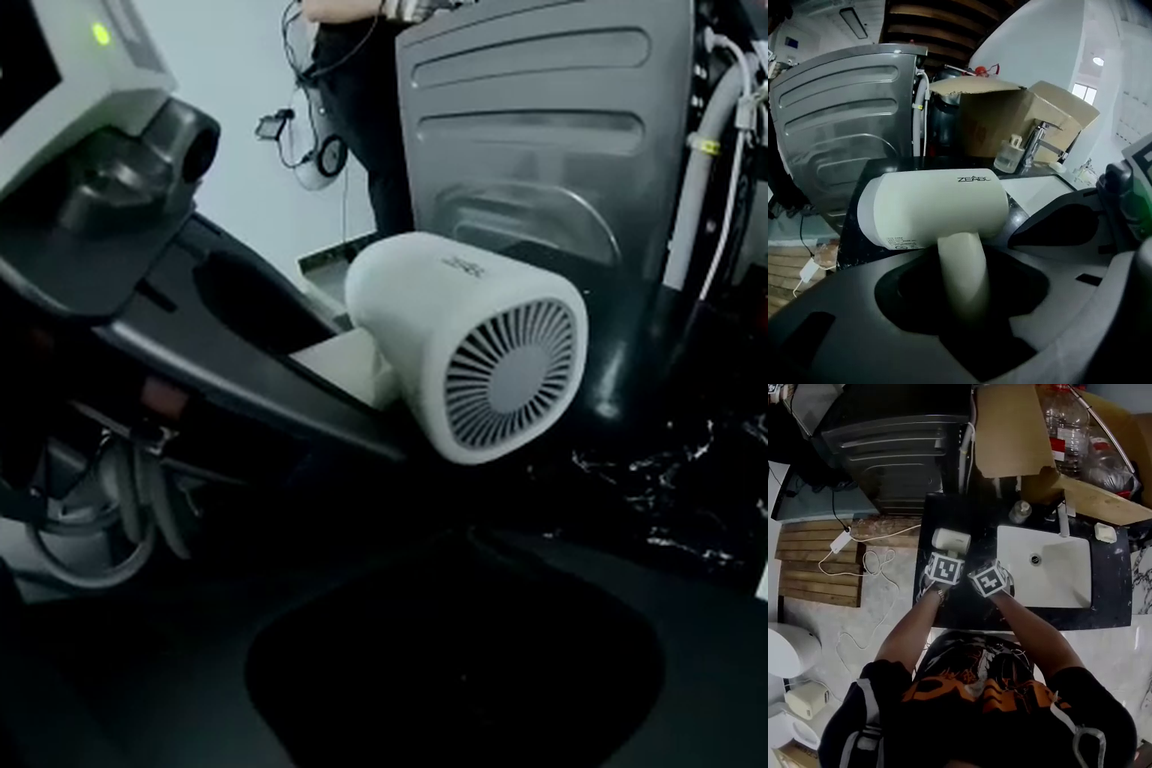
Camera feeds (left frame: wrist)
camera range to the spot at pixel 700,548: 3.5 inches
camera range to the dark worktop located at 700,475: 4.2 inches
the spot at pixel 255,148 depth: 57.2 inches
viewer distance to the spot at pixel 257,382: 3.6 inches
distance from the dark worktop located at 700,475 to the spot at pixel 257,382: 6.8 inches
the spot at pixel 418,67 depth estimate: 17.5 inches
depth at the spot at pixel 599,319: 8.0 inches
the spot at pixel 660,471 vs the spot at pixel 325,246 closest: the spot at pixel 660,471
